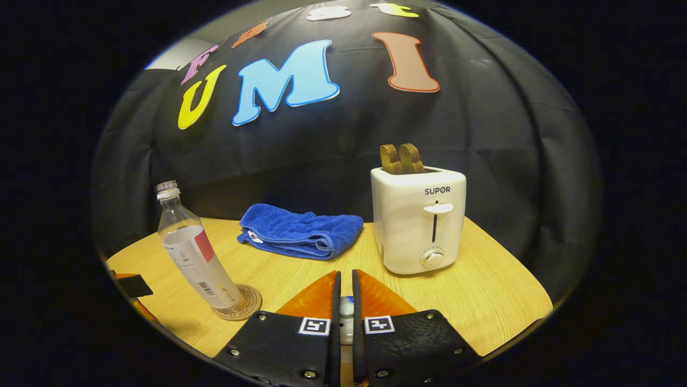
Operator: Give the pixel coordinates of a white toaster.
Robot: (418, 220)
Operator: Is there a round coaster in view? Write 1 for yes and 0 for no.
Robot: 1
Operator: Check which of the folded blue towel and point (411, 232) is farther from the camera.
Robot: The folded blue towel lies farther out.
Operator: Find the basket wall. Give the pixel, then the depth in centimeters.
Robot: The camera can't see the basket wall from here.
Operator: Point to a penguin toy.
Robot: I can't answer that: there isn't a penguin toy in the photo.
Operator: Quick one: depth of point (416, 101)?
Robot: Close to 36.9 cm.
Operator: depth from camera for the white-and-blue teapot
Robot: I can't tell, because I don't see any white-and-blue teapot.
